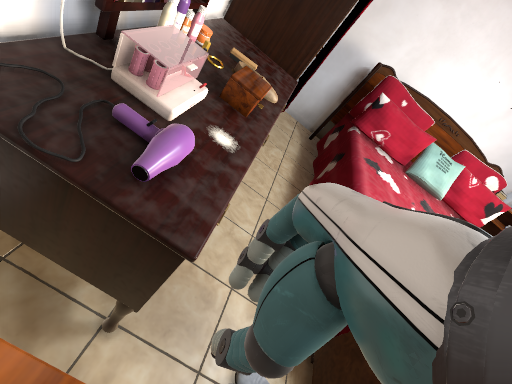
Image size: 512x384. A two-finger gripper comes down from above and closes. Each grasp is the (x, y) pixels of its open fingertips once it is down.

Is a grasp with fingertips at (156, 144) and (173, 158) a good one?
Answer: No

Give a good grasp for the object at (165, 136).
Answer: [[147, 138], [182, 164]]

